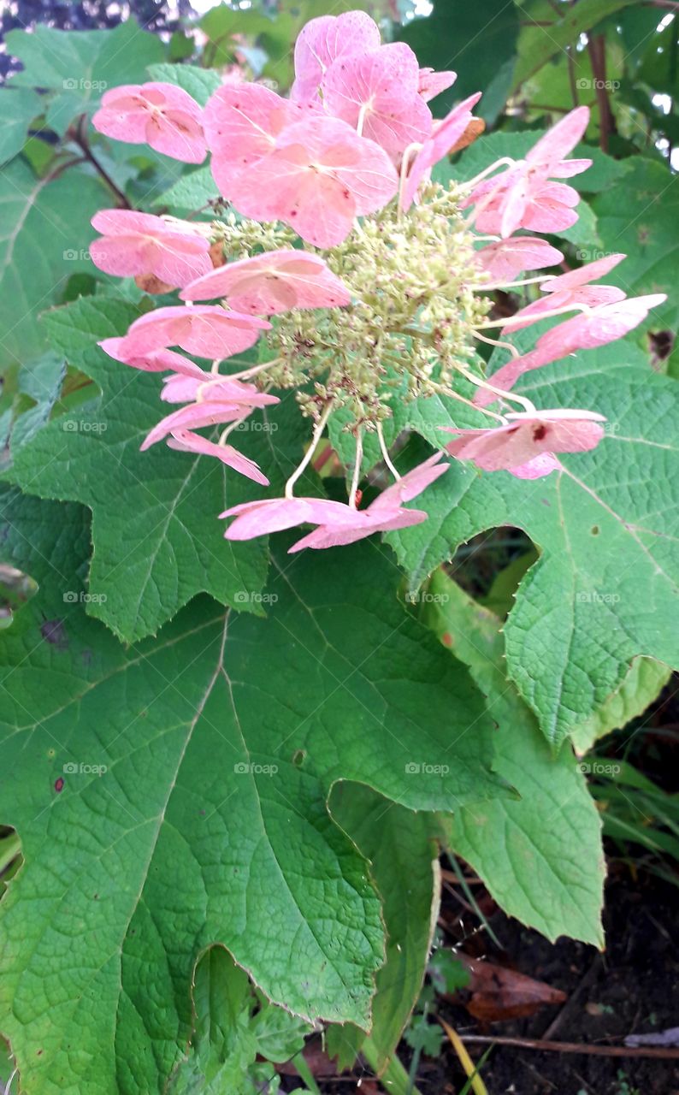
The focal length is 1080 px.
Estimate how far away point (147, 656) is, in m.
0.328
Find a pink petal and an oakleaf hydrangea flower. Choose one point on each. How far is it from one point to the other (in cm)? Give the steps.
Pink petal: pixel (316, 182), depth ≈ 20.6 cm
Oakleaf hydrangea flower: pixel (355, 275), depth ≈ 22.2 cm
Offset in the image plane ≈ 1.6 cm
Depth offset = 22.2 - 20.6 = 1.6 cm
Straight-line distance = √(offset in the image plane² + depth offset²) = √(1.6² + 1.6²) = 2.3 cm
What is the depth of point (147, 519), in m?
0.291
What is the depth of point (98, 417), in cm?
30.4
